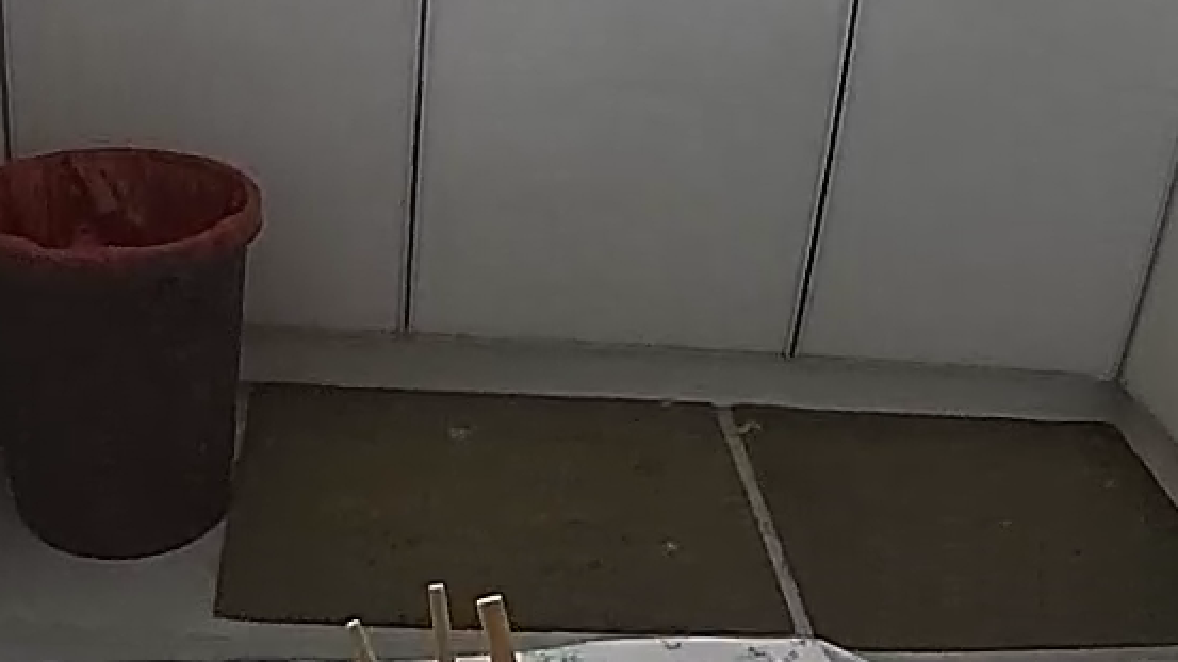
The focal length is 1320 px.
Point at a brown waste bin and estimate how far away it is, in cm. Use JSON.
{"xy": [101, 273], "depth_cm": 97.0}
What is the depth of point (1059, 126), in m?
1.199
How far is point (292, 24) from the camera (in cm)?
116.8
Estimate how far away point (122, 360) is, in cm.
102.4
